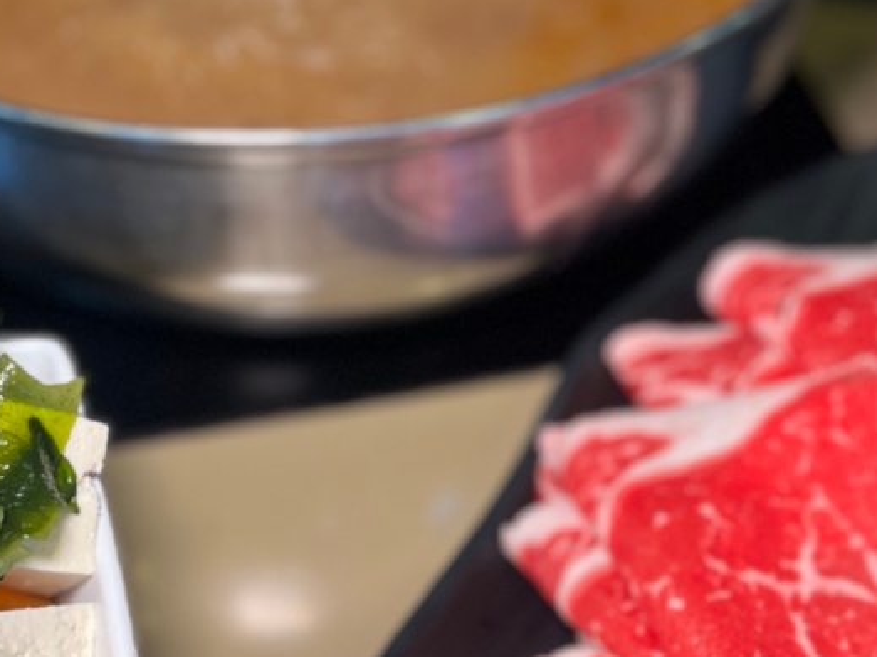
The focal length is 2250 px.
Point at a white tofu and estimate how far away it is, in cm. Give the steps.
Location: (71, 528)
Endpoints: (46, 595), (101, 424)
Apparent span = √((101 − 46)² + (595 − 424)²) = 180 px
Physical span ≈ 3.3 cm
Distance from the camera = focal length × physical span / apparent span = 2250 × 3.3 / 180 = 41.2 cm
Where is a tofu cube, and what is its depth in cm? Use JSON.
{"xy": [44, 646], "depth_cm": 40.7}
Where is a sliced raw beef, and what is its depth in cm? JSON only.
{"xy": [830, 609], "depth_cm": 46.9}
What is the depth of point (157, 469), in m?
0.558
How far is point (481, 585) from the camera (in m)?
0.505
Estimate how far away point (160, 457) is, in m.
0.560
